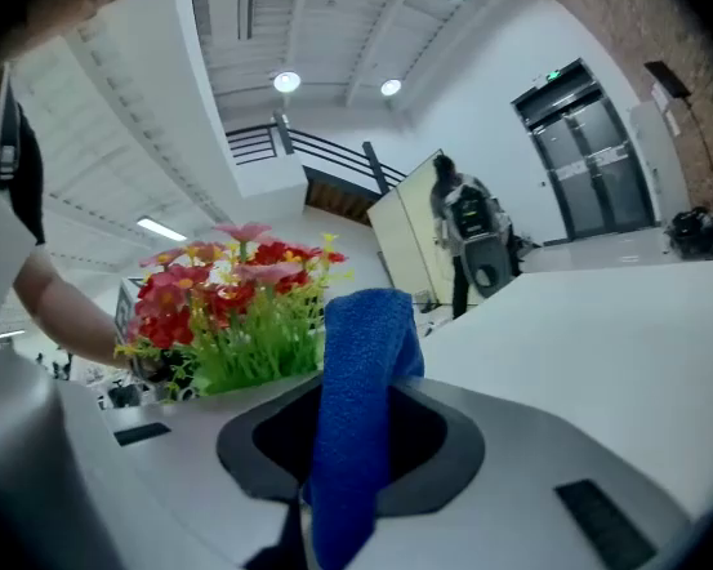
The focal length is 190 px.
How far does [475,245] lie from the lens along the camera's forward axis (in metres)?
1.231

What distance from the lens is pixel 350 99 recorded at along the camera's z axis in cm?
425.7

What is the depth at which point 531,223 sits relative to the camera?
3.400m

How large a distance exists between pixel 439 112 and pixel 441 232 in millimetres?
5104

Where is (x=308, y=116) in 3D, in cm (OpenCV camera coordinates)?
(-126.5, -443.8, 408.2)

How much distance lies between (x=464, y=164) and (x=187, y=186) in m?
5.912

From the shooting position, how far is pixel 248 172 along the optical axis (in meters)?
2.649

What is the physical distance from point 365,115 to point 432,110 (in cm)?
193.9

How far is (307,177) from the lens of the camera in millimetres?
3224

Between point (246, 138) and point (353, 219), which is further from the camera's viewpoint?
point (353, 219)

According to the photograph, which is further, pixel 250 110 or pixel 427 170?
pixel 250 110

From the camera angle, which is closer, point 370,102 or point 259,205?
point 259,205

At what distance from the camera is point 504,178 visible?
350.2 centimetres

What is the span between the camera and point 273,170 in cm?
278.8

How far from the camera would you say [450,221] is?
50.90 inches

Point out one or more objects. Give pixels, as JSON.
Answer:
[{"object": "cloth", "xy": [357, 418]}]

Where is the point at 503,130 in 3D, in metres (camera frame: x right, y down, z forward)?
(3.263, -3.376, 2.973)

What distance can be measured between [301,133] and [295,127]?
1.528 meters
